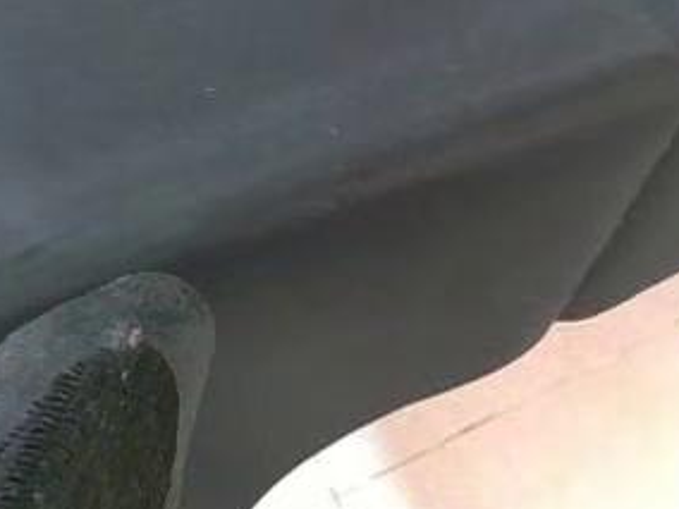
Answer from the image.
far object pixel column 187, row 299 vs pixel column 170, row 44 = Pixel column 170, row 44
pixel column 555, row 132 depth (from camera) = 7.7 in
camera-to-pixel column 345, row 75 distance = 7.1 in
